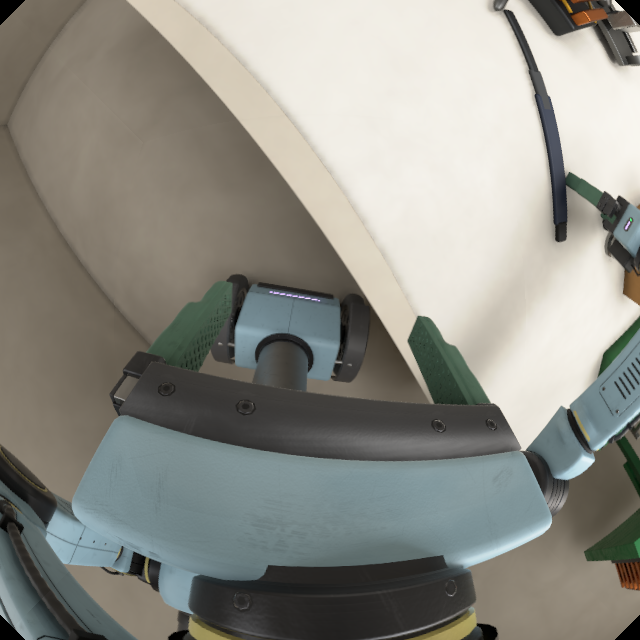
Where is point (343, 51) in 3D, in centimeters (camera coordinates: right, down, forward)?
(2.3, -26.6, 16.1)

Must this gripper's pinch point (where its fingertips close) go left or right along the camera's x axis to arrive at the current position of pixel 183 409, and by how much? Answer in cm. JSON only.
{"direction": "left", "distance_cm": 3.4}

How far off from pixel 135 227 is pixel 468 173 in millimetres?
1288

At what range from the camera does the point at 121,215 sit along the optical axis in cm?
92.1

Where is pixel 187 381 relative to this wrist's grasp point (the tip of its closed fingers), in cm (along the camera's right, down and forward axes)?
(-3.7, 2.0, -9.3)

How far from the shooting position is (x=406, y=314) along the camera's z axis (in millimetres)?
305

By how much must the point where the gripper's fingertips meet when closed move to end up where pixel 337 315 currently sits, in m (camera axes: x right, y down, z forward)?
(0.058, -0.012, 0.759)

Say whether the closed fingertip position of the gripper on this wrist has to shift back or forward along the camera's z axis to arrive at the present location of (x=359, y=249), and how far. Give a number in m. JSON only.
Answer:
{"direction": "forward", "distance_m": 0.113}

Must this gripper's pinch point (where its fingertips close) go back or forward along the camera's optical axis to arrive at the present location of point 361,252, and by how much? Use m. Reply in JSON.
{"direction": "forward", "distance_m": 0.114}

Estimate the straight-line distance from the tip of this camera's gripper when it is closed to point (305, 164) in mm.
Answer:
161

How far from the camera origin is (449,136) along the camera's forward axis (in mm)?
204

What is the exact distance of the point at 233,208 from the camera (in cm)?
94.9

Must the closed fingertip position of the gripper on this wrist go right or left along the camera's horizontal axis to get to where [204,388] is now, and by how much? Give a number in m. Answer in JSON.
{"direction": "left", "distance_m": 0.032}

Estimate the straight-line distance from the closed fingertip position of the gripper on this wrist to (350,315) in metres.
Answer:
0.736

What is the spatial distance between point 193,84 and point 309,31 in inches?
37.97

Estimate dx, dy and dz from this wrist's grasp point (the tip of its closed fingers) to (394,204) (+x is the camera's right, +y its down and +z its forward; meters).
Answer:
(0.074, -0.116, 0.095)

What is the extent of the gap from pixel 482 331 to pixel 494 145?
0.250m

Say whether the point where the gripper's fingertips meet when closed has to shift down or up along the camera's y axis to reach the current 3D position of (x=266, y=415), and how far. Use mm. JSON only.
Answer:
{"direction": "down", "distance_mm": 26}

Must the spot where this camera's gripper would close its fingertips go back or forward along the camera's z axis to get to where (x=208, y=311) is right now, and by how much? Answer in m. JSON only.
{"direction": "back", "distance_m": 0.041}

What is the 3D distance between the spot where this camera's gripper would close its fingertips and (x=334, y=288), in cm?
99.0
